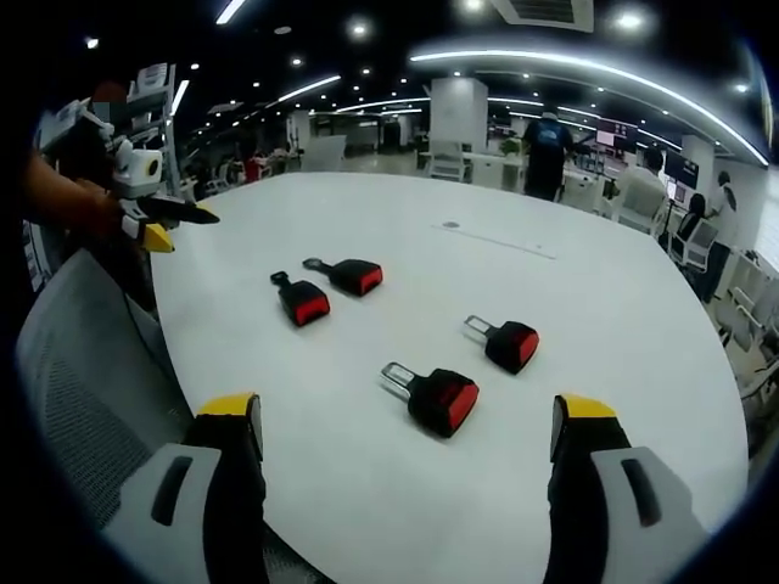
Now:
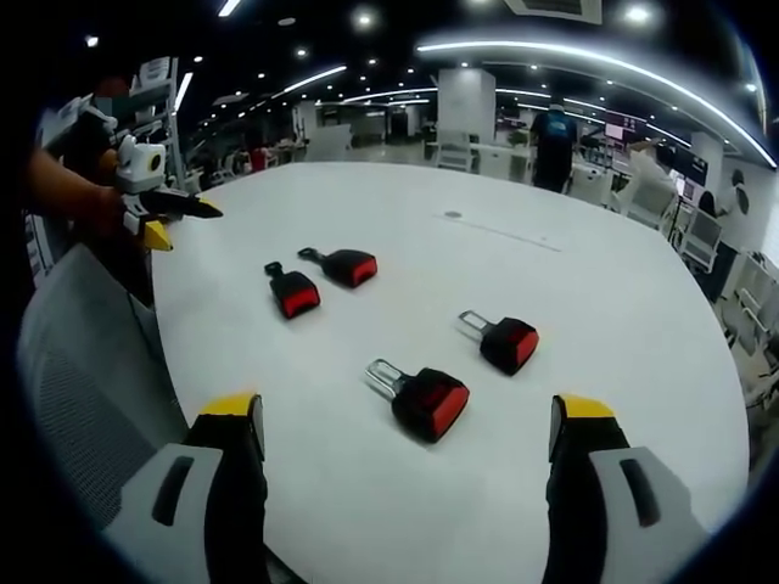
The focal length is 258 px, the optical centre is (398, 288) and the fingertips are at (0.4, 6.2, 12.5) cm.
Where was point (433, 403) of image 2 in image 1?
[448, 400]
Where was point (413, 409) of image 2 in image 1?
[430, 405]
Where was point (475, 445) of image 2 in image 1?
[486, 439]
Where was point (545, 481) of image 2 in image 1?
[547, 480]
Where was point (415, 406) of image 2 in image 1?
[432, 403]
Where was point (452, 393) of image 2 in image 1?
[464, 391]
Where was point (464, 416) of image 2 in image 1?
[474, 413]
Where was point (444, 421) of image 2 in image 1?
[458, 417]
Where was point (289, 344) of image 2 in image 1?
[300, 351]
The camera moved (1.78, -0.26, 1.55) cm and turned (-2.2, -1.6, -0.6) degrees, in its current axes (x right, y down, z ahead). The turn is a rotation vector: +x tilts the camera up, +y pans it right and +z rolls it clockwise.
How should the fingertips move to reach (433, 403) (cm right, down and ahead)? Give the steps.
Match in image 1: (448, 400)
Lens distortion: small
Without the rotation = (448, 400) rotated by (2.2, 1.6, 0.6) degrees = (454, 390)
Disparity in x = 454 - 433 = 21 px
Pixels from centre = 454 - 398 = 56 px
Depth = (focal length * move right - pixels from centre * move ahead) / disparity = (258 * 1.78 - 56 * 1.55) / 21 = (459.24 - 86.8) / 21 = 372.44 / 21 = 17.7 cm
Right of the camera ~ 2.6 cm
Down from the camera ~ 8.5 cm
From the fingertips = (right, down, depth) - fingertips = (2.6, 8.5, 17.7) - (0.4, 6.2, 12.5) = (2.2, 2.3, 5.2) cm
Between the fingers? no
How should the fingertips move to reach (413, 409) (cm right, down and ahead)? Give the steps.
Match in image 1: (430, 405)
Lens distortion: small
Without the rotation = (430, 405) rotated by (2.2, 1.6, 0.6) degrees = (436, 394)
Disparity in x = 436 - 413 = 23 px
Pixels from centre = 436 - 398 = 38 px
Depth = (focal length * move right - pixels from centre * move ahead) / disparity = (258 * 1.78 - 38 * 1.55) / 23 = (459.24 - 58.9) / 23 = 400.34 / 23 = 17.4 cm
Right of the camera ~ 1.1 cm
Down from the camera ~ 8.9 cm
From the fingertips = (right, down, depth) - fingertips = (1.1, 8.9, 17.4) - (0.4, 6.2, 12.5) = (0.7, 2.7, 4.9) cm
Between the fingers? no
